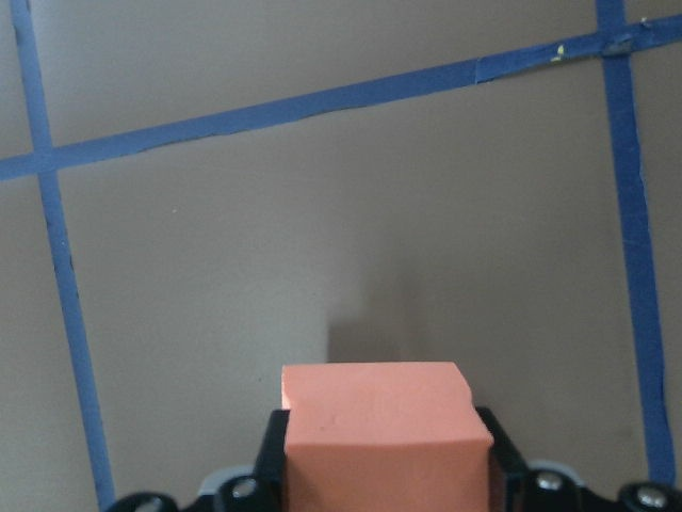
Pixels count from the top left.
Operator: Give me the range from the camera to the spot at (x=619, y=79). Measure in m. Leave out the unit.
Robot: 0.182
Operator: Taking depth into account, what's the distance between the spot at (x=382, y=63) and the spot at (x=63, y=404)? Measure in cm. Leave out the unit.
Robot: 21.2
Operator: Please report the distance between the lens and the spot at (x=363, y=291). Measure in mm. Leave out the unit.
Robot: 205
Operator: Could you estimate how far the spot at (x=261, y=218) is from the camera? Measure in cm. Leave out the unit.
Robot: 21.0
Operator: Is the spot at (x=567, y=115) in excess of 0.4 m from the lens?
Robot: no
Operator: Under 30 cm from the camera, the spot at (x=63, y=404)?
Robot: yes
